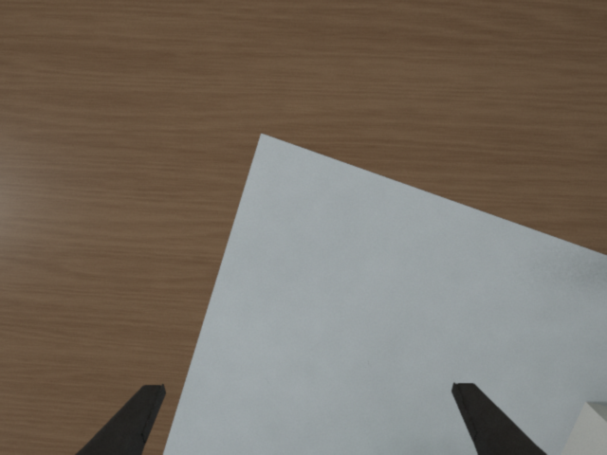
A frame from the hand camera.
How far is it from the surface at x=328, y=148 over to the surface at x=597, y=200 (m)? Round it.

0.15 metres.

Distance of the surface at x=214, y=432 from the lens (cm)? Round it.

24 centimetres.

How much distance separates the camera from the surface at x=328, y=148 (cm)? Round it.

19 centimetres.

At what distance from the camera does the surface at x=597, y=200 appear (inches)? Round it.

8 inches.

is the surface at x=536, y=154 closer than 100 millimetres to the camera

No.

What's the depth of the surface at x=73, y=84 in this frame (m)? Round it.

0.19 metres.

